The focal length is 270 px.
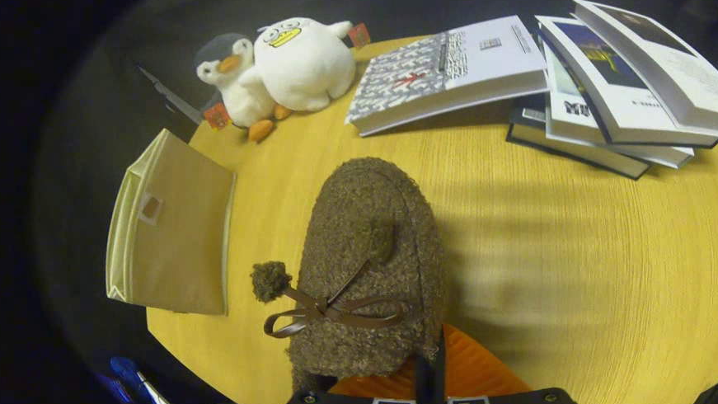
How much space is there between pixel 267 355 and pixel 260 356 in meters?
0.017

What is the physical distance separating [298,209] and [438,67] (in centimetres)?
26.1

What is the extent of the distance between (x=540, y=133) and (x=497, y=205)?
97 mm

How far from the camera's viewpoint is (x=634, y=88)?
124mm

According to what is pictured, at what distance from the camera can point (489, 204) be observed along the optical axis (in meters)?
0.246

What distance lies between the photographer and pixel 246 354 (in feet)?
1.003

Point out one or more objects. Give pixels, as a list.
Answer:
- box (175, 232)

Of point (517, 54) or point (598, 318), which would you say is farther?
point (517, 54)

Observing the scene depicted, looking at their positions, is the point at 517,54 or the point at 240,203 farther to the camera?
the point at 240,203

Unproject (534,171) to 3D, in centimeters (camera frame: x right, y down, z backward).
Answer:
(17.9, -4.0, -23.7)

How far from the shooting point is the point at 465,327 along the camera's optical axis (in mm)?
204

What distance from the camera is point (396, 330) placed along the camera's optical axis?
0.329 ft

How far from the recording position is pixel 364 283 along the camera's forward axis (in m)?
0.115

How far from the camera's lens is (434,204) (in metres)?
0.273

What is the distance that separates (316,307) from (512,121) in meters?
0.256

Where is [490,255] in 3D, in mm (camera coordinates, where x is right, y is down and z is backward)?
(120, 56, -222)

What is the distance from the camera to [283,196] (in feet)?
1.227

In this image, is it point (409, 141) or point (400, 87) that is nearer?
point (400, 87)
